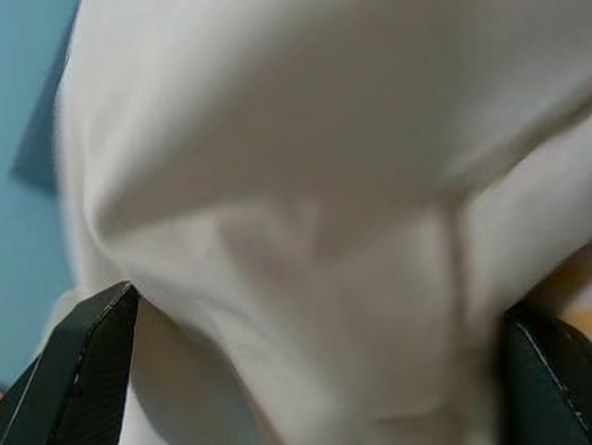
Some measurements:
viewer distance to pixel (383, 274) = 8 centimetres
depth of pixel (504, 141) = 8 centimetres
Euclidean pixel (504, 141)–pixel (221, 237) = 4 centimetres
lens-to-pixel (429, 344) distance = 9 centimetres
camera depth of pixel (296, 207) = 8 centimetres
